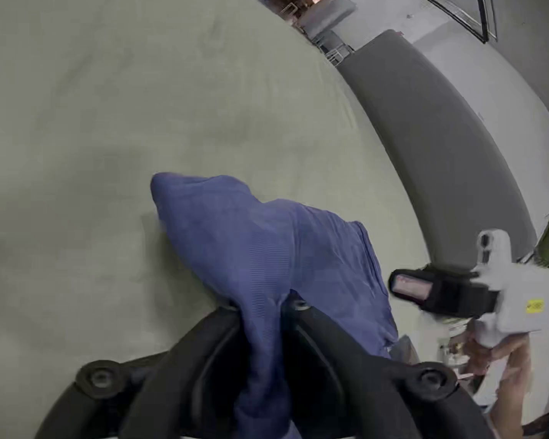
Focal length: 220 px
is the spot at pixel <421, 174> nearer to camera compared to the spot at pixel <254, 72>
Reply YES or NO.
NO
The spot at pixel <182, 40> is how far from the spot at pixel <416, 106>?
The distance is about 108.6 centimeters.
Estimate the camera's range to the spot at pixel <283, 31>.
It's roughly 67.7 centimeters from the lens.
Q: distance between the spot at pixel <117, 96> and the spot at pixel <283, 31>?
approx 88.2 centimeters
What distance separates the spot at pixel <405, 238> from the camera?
58.4 centimeters, roughly.
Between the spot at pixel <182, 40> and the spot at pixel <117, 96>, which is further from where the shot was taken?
My answer is the spot at pixel <182, 40>.
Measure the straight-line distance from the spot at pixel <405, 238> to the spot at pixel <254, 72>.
59.3 centimeters or so.
